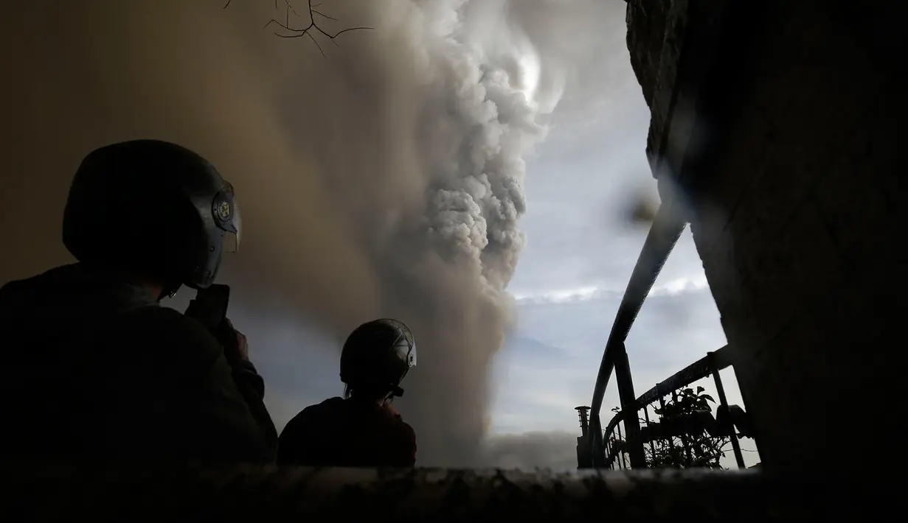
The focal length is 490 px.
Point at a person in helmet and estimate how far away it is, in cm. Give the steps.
Pixel: (360, 406)
Edge pixels: (323, 464), (405, 326)
Size in the image = √((405 − 323)² + (464 − 326)²) = 161 px
True size ≈ 53.1 cm
Depth = focal length × true size ÷ size in the image = 490 × 53.1 ÷ 161 = 161.6 cm
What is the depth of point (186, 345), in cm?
84.5
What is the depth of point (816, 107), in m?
0.58
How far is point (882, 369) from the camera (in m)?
0.55
